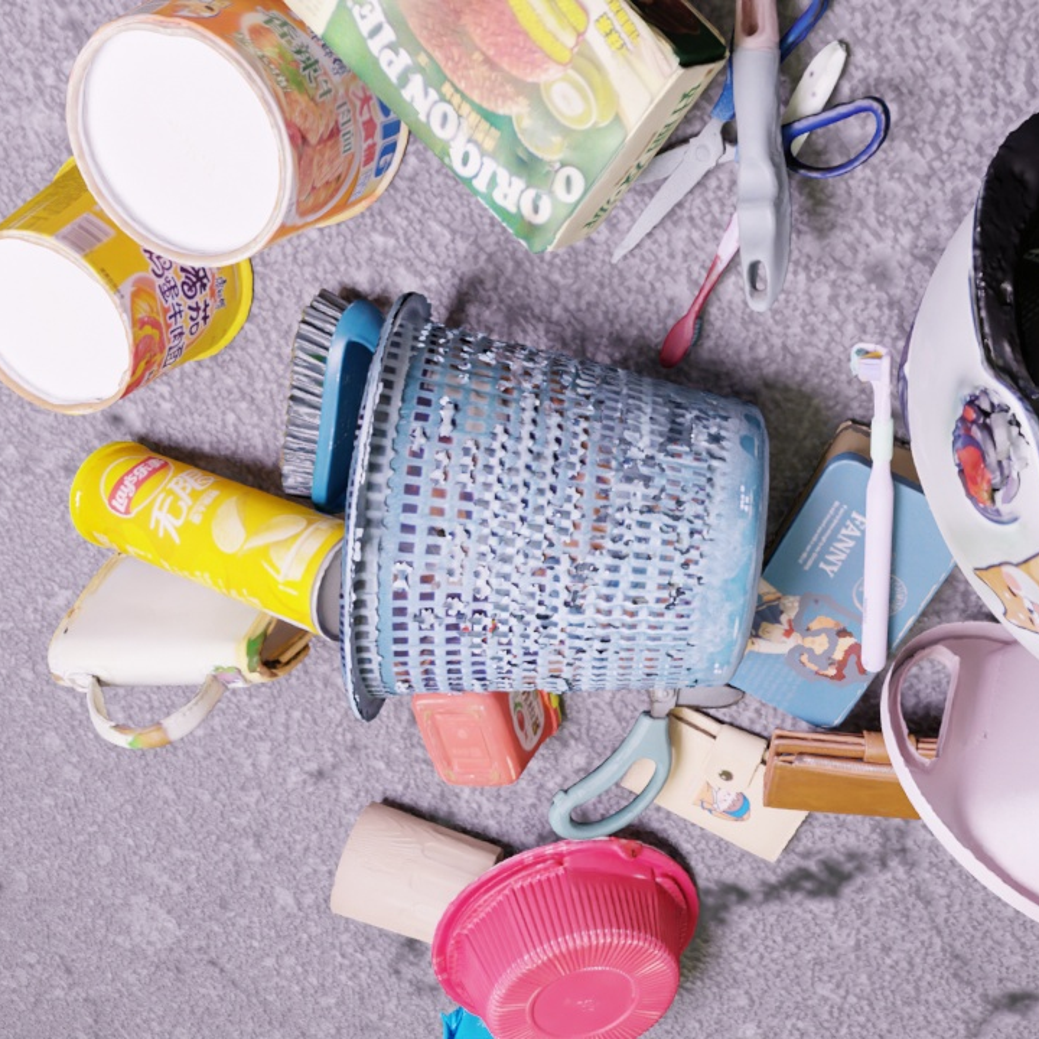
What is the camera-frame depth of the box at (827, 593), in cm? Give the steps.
Opposite edges: (906, 450), (765, 703)
True span across the view ≈ 16.1 cm
Span in pixels = √((906 − 765)² + (703 − 450)²) = 290 px
Focal length ≈ 1320 px
Depth = focal length × true span ÷ span in pixels = 1320 × 16.1 ÷ 290 = 73.3 cm
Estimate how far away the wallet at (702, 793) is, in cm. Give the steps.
Opposite edges: (633, 764), (789, 842)
True span across the view ≈ 11.4 cm
Span in pixels = √((789 − 633)² + (842 − 764)²) = 174 px
Depth = focal length × true span ÷ span in pixels = 1320 × 11.4 ÷ 174 = 86.5 cm
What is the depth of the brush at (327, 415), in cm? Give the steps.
Opposite edges: (364, 299), (319, 510)
True span across the view ≈ 12.7 cm
Span in pixels = √((364 − 319)² + (510 − 299)²) = 216 px
Depth = focal length × true span ÷ span in pixels = 1320 × 12.7 ÷ 216 = 77.6 cm
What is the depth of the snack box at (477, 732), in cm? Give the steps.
Opposite edges: (415, 720), (562, 717)
True span across the view ≈ 9.5 cm
Span in pixels = √((562 − 415)² + (720 − 717)²) = 147 px
Depth = focal length × true span ÷ span in pixels = 1320 × 9.5 ÷ 147 = 85.3 cm
